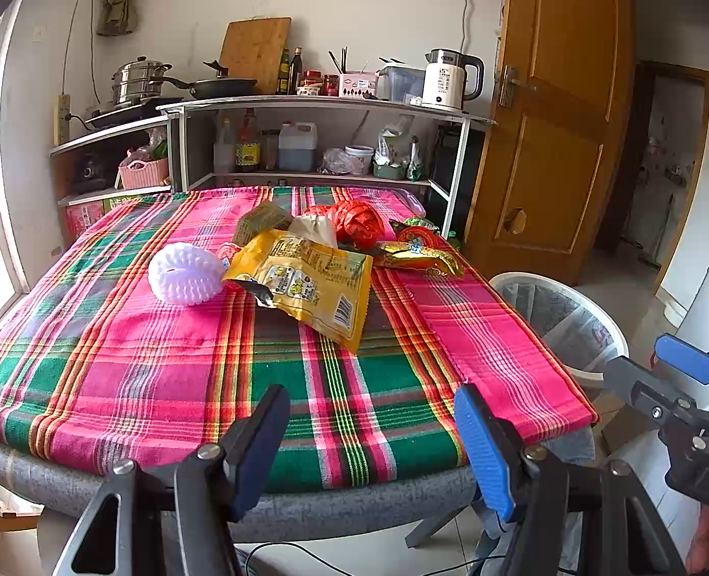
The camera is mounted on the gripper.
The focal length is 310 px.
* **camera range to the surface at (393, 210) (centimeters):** 53.1
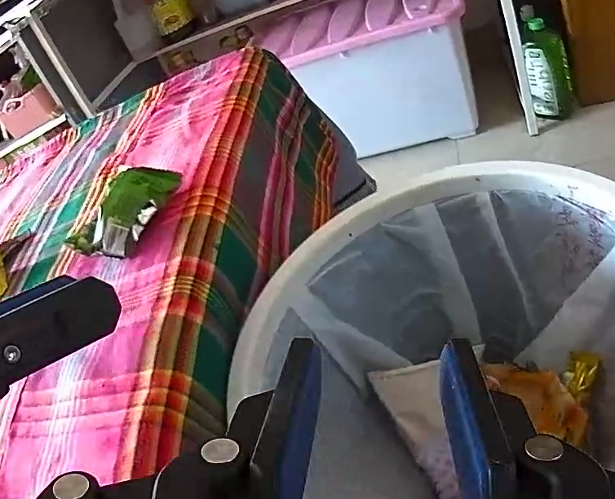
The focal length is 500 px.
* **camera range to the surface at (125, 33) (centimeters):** 125.8
